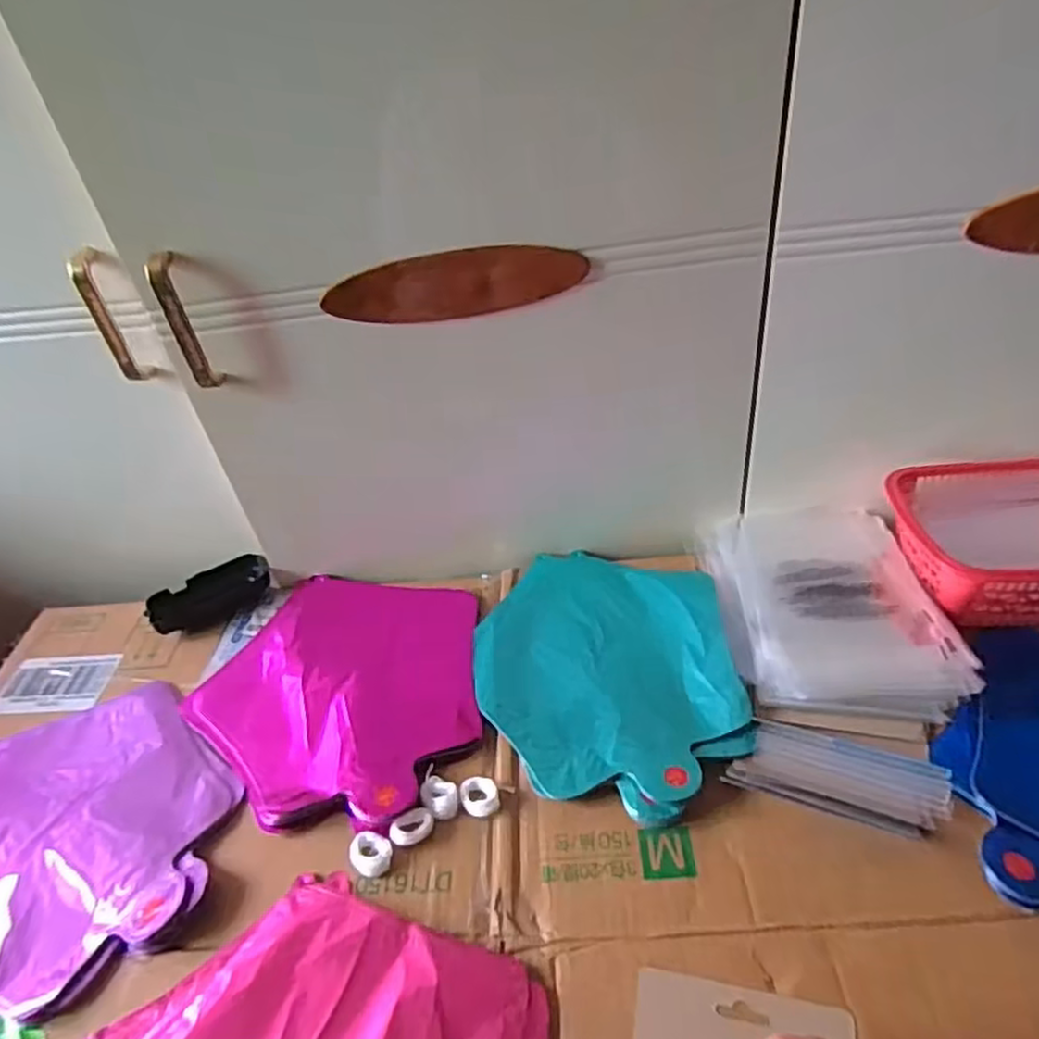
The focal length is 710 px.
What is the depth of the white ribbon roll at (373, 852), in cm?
47.8
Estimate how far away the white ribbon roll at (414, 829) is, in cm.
47.9
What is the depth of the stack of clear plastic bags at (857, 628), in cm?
58.3
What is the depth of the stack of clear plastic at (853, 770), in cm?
46.8
